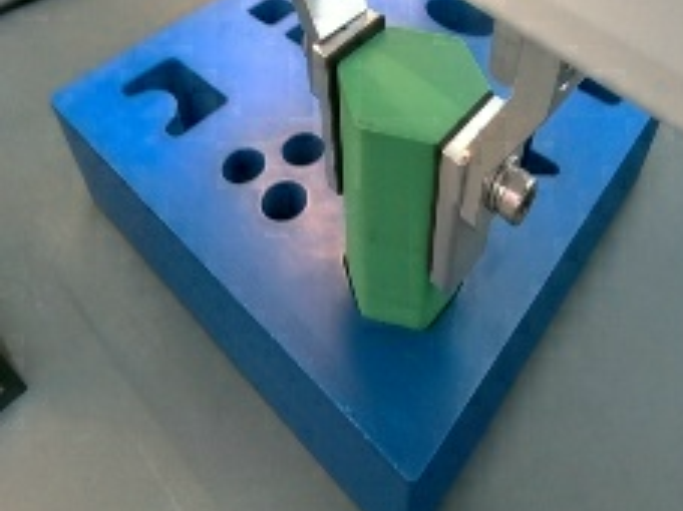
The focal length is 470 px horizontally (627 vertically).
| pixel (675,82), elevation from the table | 14.2 cm |
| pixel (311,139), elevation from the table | 4.8 cm |
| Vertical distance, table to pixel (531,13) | 14.2 cm |
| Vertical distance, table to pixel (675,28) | 14.7 cm |
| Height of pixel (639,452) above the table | 0.0 cm |
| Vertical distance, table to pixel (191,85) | 4.3 cm |
